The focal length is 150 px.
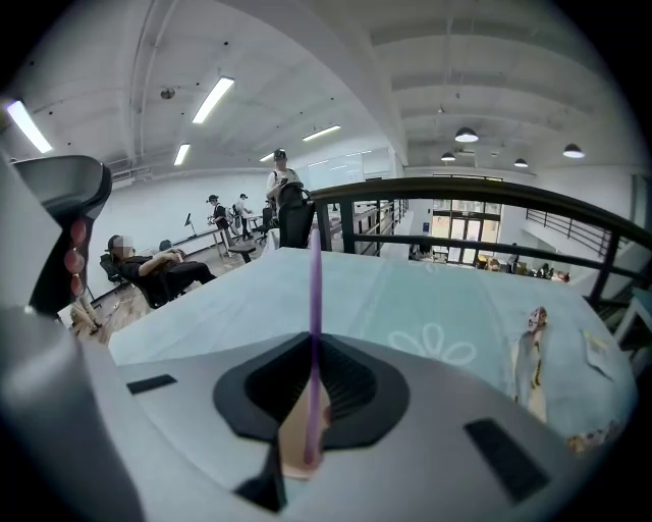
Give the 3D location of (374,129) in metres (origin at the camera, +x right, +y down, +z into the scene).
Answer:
(1.581, -3.777, 3.549)

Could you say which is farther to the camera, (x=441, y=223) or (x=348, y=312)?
(x=441, y=223)

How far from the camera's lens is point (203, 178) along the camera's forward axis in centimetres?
417.9

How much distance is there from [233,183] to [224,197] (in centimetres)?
67.6

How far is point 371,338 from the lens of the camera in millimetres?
227

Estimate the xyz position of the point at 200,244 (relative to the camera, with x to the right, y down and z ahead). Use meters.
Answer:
(-4.136, -0.540, 4.516)

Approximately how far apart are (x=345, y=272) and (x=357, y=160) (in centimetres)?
510.1

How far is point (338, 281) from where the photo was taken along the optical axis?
16.14 inches

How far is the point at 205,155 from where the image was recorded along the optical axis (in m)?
3.638

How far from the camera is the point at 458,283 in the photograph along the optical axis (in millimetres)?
305

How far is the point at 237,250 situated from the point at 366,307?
3.239 ft

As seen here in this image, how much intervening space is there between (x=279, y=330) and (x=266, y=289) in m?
0.176

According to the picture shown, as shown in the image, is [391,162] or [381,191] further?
[391,162]

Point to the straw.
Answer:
(314, 296)

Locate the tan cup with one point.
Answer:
(295, 448)

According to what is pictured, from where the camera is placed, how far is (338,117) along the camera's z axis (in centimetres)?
357.1

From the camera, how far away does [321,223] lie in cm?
77.9

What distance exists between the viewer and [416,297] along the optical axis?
0.980ft

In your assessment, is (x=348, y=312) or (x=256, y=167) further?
(x=256, y=167)
